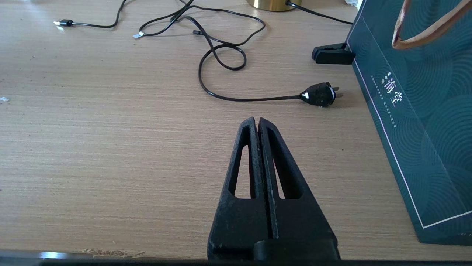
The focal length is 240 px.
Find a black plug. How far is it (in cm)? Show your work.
Position in the image: (318, 95)
Edges: (316, 105), (320, 83)
Apparent span = √((320 − 316)² + (105 − 83)²) = 22 px
Actual span ≈ 3.3 cm
Distance from the camera = focal length × actual span / apparent span = 240 × 3.3 / 22 = 36.0 cm
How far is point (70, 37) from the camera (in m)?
0.425
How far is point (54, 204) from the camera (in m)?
0.252
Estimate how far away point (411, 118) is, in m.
0.264
